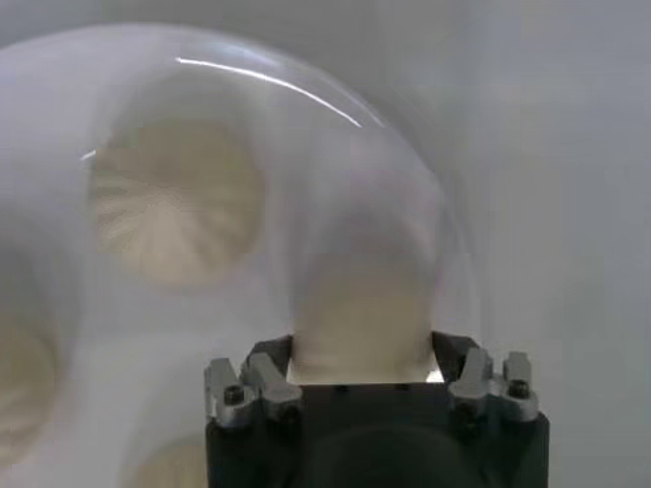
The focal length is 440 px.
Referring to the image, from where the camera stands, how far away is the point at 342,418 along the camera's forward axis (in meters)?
0.149

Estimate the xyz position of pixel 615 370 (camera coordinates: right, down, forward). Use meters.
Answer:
(0.207, 0.090, 0.294)

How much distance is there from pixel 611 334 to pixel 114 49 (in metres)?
0.347

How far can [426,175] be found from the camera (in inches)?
9.46

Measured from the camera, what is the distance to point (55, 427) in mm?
225

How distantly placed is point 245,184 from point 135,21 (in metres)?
0.106

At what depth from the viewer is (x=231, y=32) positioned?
0.798 feet

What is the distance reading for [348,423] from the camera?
14.7cm

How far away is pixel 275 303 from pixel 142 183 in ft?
0.299

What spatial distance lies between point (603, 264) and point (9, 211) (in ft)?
1.160

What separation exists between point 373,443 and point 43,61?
212 mm

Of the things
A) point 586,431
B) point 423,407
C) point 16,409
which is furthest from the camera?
point 586,431

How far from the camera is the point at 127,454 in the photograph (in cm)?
23.2

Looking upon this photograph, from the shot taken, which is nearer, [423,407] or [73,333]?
[423,407]

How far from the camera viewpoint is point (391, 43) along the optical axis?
26.1 cm

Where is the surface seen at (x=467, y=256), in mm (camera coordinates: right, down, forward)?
(82, 7, 248)

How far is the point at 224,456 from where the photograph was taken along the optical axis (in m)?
0.137

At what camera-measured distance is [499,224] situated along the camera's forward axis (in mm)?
276

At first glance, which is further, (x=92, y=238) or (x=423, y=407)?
(x=92, y=238)

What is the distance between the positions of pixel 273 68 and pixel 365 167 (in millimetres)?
69

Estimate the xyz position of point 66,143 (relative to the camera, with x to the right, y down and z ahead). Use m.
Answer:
(-0.124, -0.048, 0.217)

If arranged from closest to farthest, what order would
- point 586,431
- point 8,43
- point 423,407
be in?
point 423,407
point 8,43
point 586,431
